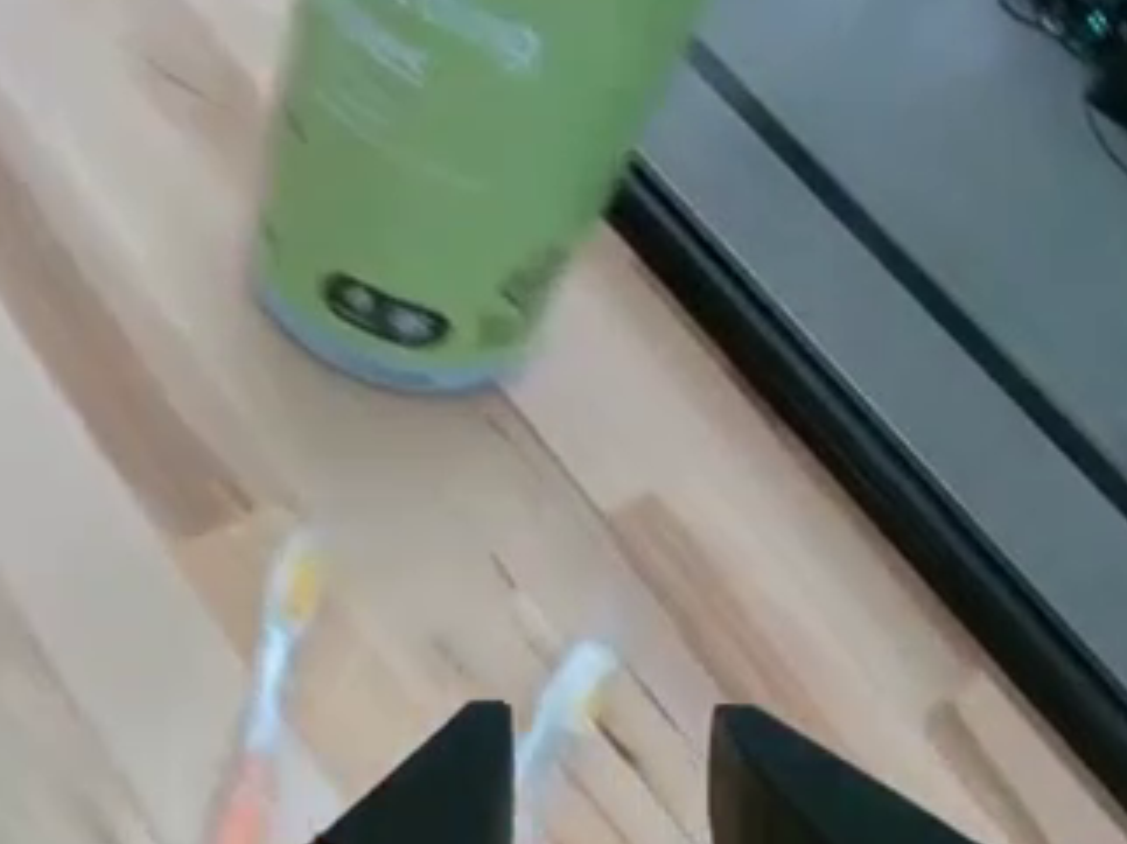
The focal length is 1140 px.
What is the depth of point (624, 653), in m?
0.360
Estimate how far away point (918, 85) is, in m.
2.421
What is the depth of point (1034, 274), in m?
2.202
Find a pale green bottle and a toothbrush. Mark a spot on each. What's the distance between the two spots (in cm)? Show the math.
Pale green bottle: at (491, 29), depth ≈ 26.6 cm
Toothbrush: at (568, 702), depth ≈ 34.3 cm
Gap across the image ≈ 16.9 cm
Depth gap = 34.3 - 26.6 = 7.7 cm
Straight-line distance = √(gap across the image² + depth gap²) = √(16.9² + 7.7²) = 18.6 cm
